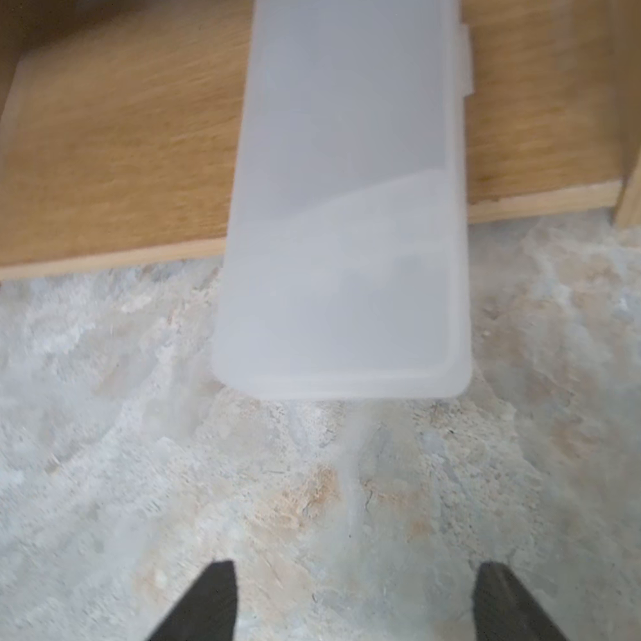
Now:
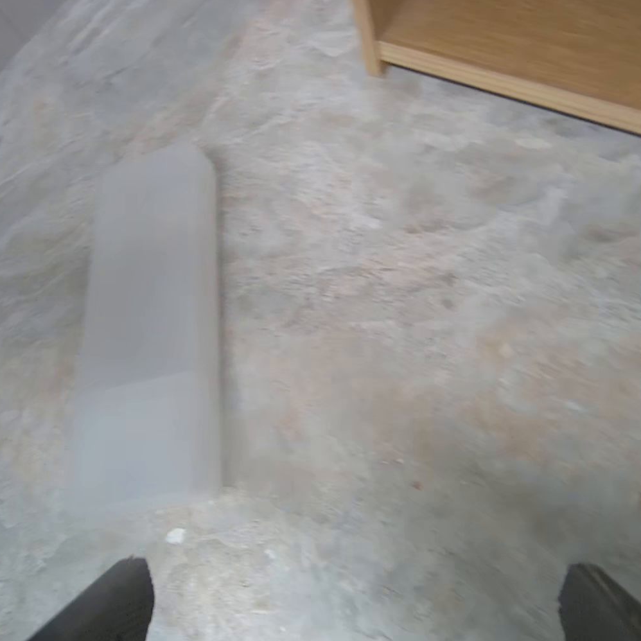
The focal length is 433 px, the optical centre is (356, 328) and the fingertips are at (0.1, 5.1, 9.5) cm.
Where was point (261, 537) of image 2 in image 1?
out of view
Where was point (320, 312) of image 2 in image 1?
out of view
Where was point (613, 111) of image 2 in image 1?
[166, 250]
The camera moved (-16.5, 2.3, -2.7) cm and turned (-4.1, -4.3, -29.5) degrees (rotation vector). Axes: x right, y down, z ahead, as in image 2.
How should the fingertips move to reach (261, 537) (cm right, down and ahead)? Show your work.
Same point in image 1: out of view, so can't triangulate
Depth by eye ≈ 20.2 cm
Right of the camera ≈ -4.4 cm
Down from the camera ≈ 9.1 cm
Offset = (right, down, depth) - fingertips = (-4.4, 9.1, 20.2) - (0.1, 5.1, 9.5) = (-4.5, 4.0, 10.7) cm
Between the fingers? no
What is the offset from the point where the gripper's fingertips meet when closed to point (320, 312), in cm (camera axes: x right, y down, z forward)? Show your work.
Same point in image 1: out of view, so can't triangulate
Depth by eye ≈ 23.7 cm
Right of the camera = (x - centre x) * depth / focal length = (320 - 356) * 23.7 / 433 = -2.0 cm
Down from the camera = (y - centre y) * depth / focal length = (312 - 328) * 23.7 / 433 = -0.9 cm
Offset = (right, down, depth) - fingertips = (-2.0, -0.9, 23.7) - (0.1, 5.1, 9.5) = (-2.1, -6.0, 14.2) cm
Between the fingers? no
